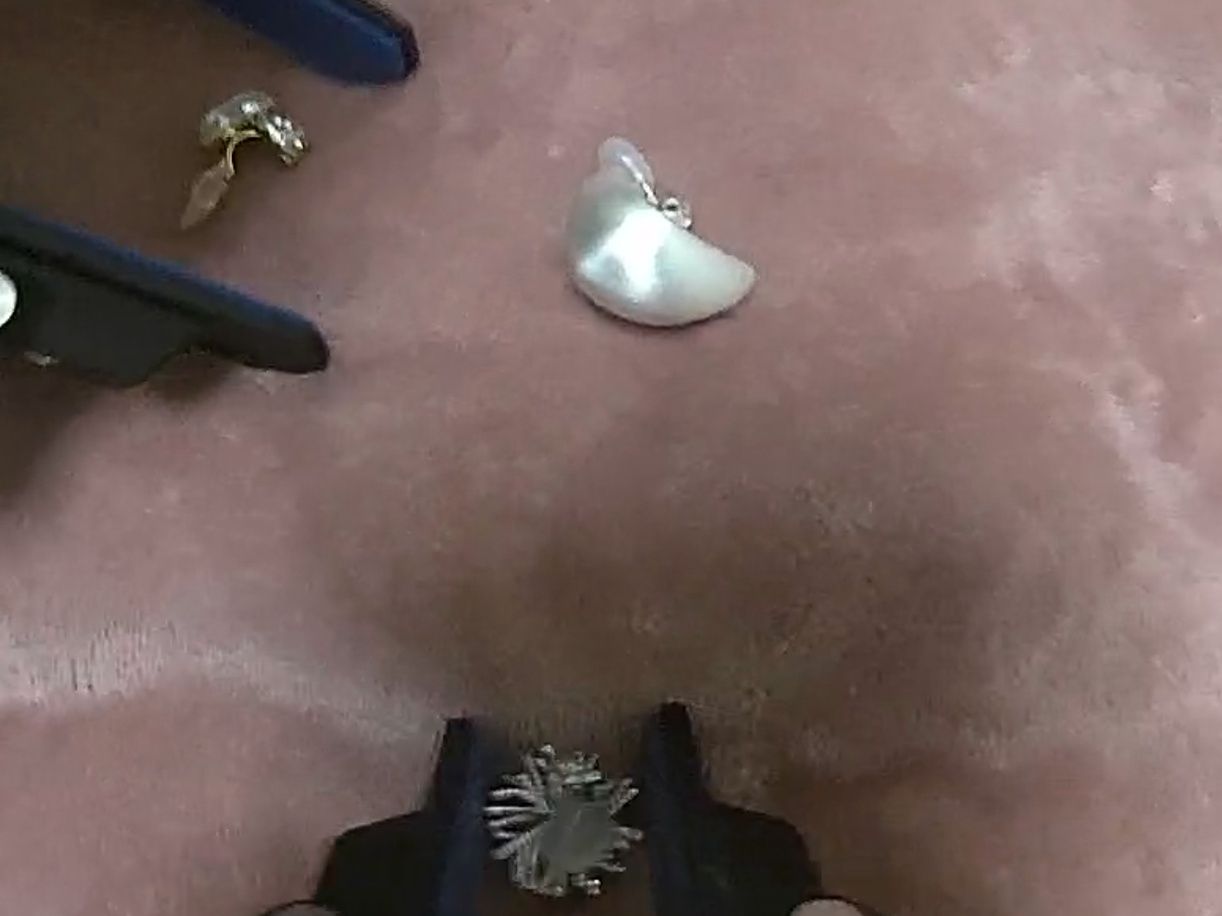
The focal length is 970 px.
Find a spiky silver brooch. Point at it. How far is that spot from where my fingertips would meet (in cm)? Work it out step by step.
Where the fingertips would meet: at (580, 761), depth ≈ 12.9 cm
Spiky silver brooch: at (566, 825), depth ≈ 10.9 cm
Ahead = object depth - fingertip depth = 10.9 - 12.9 = -2.0 cm
Right of the fingertips ≈ -0.2 cm
Down from the fingertips ≈ 0.2 cm
Total distance = √(ahead² + right² + down²) = √((-2.0)² + (-0.2)² + 0.2²) = 2.0 cm
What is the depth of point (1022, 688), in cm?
10.7
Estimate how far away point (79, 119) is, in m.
0.13
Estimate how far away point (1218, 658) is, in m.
0.10
